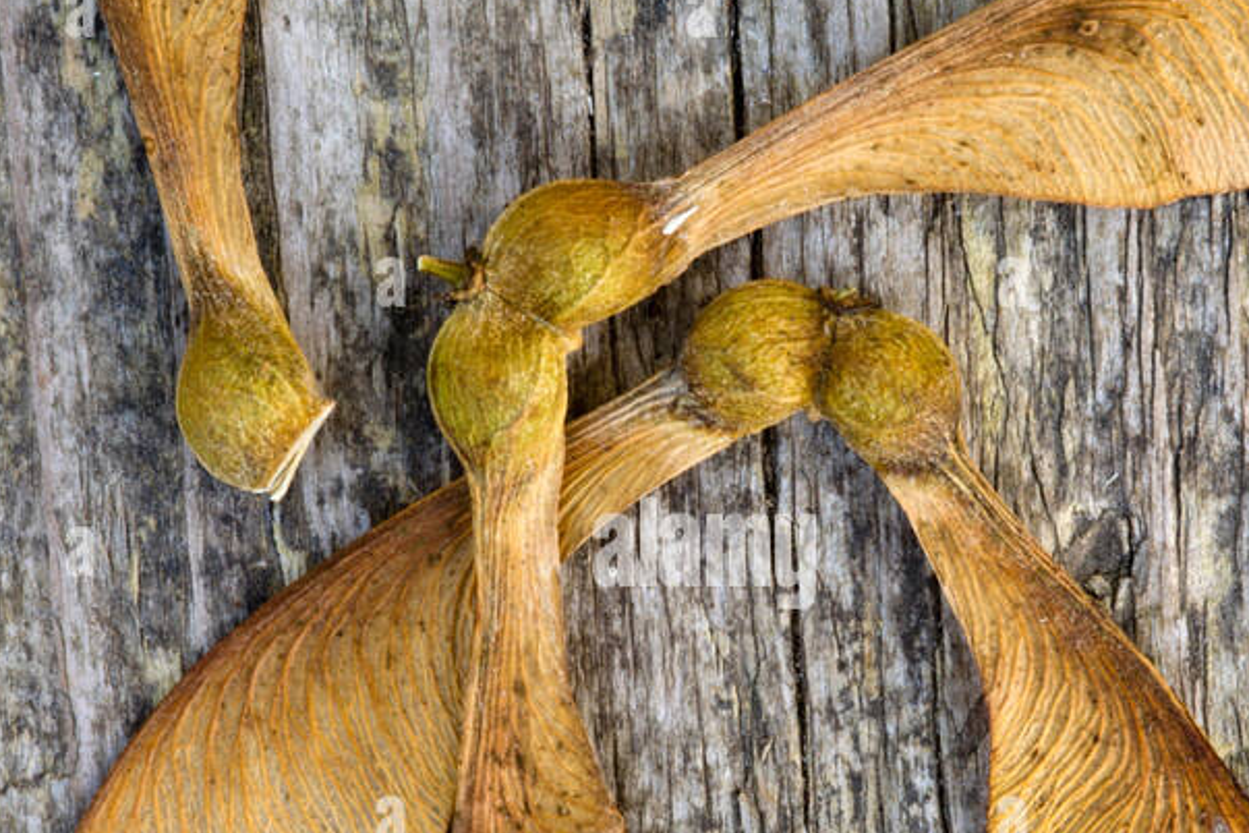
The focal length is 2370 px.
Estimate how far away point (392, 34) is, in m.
0.10
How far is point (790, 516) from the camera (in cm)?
10.2
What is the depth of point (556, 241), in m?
0.09
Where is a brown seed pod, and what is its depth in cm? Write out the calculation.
Location: (392, 641)
Edges: (150, 722), (1187, 722)
Size in pixels = 1187 - 150 = 1037 px
Physical size: about 4.3 cm
Distance = focal length * physical size / size in pixels = 2370 * 4.3 / 1037 = 9.8 cm
